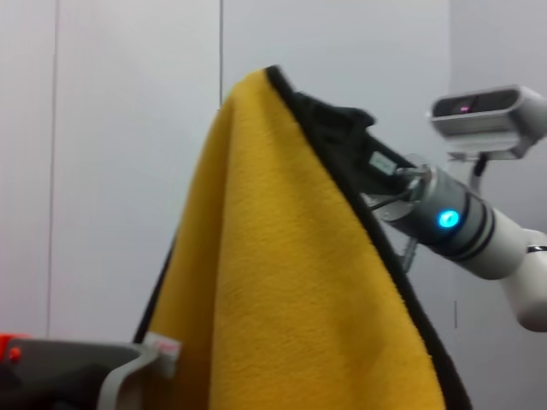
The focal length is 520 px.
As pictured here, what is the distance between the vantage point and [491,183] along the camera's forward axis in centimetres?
88.0

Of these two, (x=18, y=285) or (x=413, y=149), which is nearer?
(x=18, y=285)

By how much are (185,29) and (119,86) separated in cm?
18.0

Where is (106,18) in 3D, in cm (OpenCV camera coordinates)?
(-19.4, -22.8, 63.2)

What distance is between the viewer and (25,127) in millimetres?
527

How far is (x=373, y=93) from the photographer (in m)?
0.84

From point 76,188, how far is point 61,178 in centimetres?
2.5

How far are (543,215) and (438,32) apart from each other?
13.68 inches

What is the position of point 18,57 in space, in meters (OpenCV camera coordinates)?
(-0.246, -0.148, 0.519)

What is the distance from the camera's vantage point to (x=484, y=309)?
2.681ft

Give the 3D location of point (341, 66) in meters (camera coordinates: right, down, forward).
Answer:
(0.119, -0.229, 0.846)

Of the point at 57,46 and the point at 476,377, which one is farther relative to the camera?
the point at 476,377

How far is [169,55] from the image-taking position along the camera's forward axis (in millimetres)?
744

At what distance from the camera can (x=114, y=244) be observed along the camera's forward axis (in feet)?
2.12

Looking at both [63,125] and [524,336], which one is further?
[524,336]

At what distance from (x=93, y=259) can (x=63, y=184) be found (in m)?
0.10

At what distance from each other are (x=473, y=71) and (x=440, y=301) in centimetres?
39.1

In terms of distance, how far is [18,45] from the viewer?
518 mm

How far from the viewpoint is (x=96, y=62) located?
0.62 meters

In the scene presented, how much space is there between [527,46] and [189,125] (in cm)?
56.7

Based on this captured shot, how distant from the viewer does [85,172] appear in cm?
60.2
